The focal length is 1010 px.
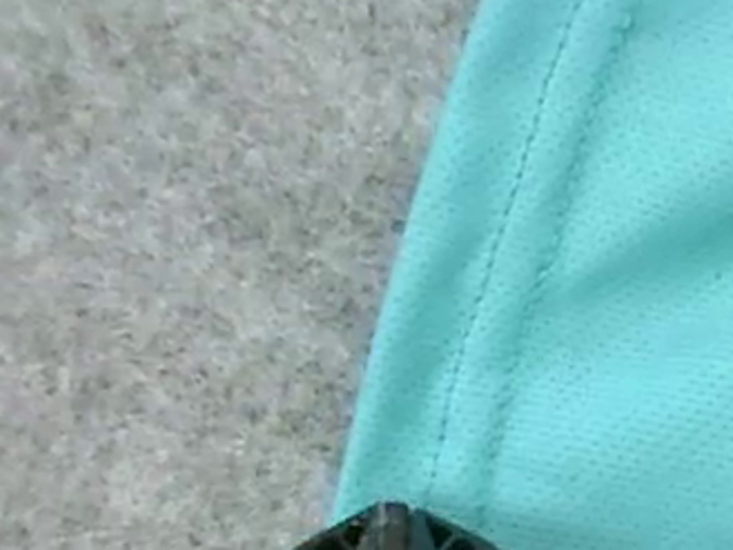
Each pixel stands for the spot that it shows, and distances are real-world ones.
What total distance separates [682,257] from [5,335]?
92 millimetres

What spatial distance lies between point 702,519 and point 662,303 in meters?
0.03

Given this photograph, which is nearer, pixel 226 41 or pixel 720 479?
pixel 720 479

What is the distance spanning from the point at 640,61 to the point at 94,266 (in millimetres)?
79

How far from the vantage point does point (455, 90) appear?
0.445 ft

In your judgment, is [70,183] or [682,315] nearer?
[682,315]

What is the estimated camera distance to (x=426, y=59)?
0.14 metres

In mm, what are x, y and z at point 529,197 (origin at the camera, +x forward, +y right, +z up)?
(132, 21, 10)

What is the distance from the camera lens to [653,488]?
0.402 ft

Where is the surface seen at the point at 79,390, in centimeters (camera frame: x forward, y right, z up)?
(14.2, -3.9, -1.6)

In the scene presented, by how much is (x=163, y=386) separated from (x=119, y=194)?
28 millimetres

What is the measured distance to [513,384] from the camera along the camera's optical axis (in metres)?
0.13

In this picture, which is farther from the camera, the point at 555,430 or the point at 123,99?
the point at 123,99

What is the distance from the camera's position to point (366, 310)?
13.8 cm

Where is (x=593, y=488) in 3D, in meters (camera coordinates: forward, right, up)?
(0.124, 0.028, -0.027)

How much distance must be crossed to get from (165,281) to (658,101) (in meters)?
0.07

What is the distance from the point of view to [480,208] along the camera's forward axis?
132 mm

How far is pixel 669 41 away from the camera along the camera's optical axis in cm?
13.3

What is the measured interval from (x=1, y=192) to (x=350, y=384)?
0.184 feet

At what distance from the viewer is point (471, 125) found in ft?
0.44

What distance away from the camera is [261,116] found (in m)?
0.14
